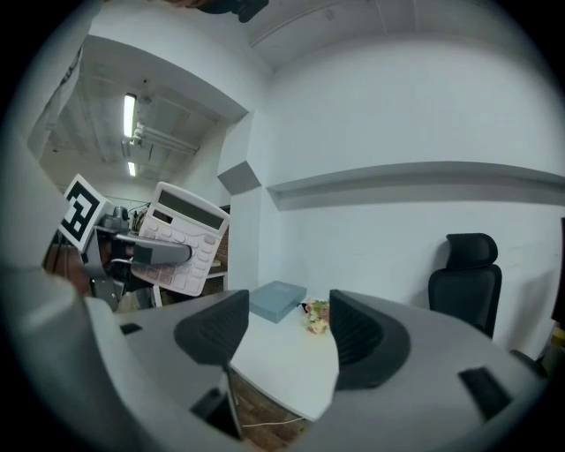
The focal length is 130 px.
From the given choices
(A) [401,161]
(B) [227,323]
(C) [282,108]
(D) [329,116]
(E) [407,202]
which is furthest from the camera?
(C) [282,108]

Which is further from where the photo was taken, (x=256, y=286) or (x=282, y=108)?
(x=282, y=108)

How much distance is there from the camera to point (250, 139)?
83.7cm

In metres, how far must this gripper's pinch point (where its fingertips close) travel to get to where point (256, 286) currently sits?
0.861

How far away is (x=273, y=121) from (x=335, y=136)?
0.633 meters

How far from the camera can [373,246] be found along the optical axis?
658 mm

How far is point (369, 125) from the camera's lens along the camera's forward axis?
56.2 centimetres

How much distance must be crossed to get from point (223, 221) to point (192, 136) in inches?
137.20

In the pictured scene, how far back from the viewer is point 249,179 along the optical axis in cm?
93.1

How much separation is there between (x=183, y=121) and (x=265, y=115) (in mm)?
2272

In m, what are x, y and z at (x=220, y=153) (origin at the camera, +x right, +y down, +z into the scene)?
(-0.911, -0.981, 1.611)

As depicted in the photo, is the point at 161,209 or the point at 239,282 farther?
the point at 239,282

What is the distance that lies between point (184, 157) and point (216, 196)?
9.800ft

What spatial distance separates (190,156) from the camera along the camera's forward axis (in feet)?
8.835

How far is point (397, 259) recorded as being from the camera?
577 millimetres

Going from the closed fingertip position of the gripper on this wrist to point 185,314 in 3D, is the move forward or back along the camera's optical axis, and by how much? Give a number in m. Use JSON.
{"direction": "back", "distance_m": 0.061}

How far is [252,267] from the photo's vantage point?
2.944 feet

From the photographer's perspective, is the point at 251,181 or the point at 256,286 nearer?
the point at 256,286

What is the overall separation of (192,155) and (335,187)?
3328 mm

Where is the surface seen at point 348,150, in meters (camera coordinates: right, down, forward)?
(0.334, -0.394, 0.625)

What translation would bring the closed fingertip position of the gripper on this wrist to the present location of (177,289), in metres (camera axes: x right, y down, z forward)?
(-0.160, 0.047, 0.052)

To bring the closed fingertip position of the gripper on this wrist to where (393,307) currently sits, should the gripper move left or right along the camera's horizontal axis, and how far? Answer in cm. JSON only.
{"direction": "right", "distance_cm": 5.8}

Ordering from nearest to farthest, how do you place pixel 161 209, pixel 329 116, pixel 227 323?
pixel 227 323
pixel 161 209
pixel 329 116

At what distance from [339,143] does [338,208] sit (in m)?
0.387

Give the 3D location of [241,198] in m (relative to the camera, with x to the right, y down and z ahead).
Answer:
(-0.368, -0.212, 1.057)

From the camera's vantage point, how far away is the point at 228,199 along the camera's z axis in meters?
1.301

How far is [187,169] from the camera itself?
102.11 inches
